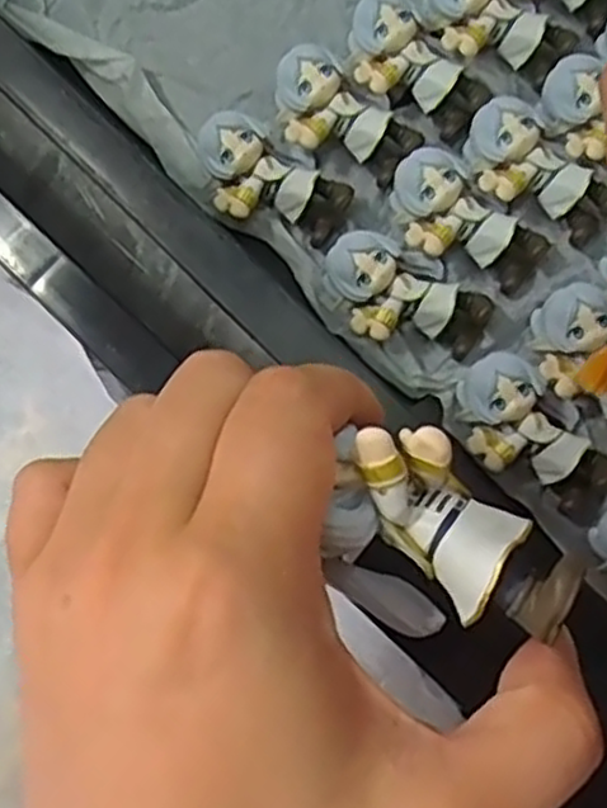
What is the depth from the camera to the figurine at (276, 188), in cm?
33.6
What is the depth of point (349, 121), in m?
0.327
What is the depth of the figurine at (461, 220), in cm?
32.8
